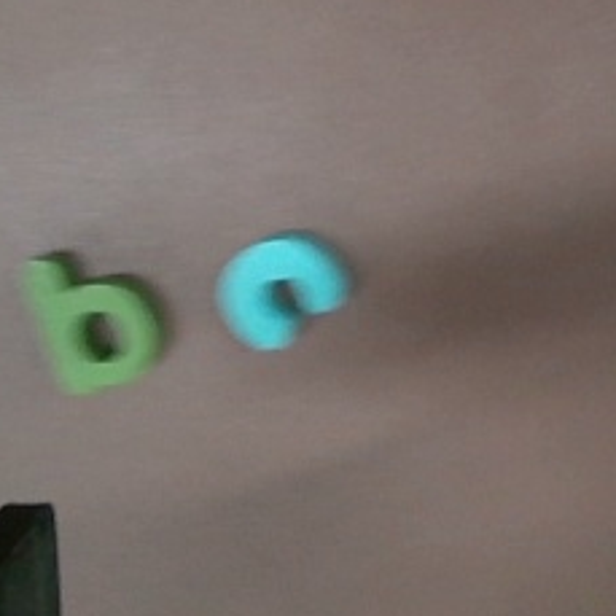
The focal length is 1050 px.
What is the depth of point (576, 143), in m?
0.23
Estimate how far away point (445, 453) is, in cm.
24.1
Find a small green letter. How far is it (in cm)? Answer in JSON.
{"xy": [103, 334], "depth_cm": 24.0}
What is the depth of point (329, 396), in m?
0.24
